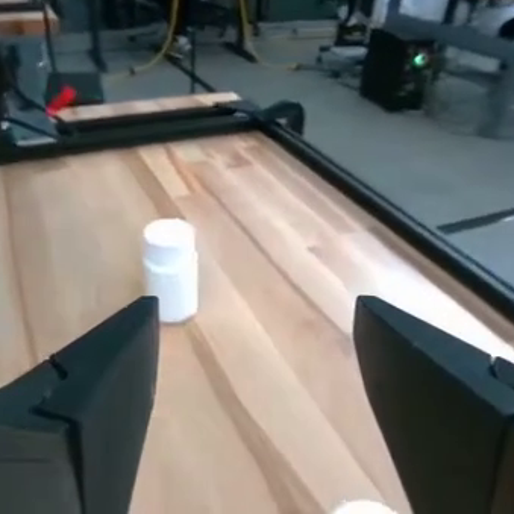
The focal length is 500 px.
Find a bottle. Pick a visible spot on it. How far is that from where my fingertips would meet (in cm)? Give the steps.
Where the fingertips would meet: pixel (268, 323), depth ≈ 10.9 cm
Bottle: pixel (169, 232), depth ≈ 35.3 cm
Ahead = object depth − fingertip depth = 35.3 − 10.9 = 24.4 cm
Right of the fingertips ≈ -4.7 cm
Down from the fingertips ≈ -2.3 cm
Total distance = √(ahead² + right² + down²) = √(24.4² + (-4.7)² + (-2.3)²) = 25.0 cm
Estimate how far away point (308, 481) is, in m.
0.272
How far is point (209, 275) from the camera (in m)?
0.428
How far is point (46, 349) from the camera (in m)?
0.350
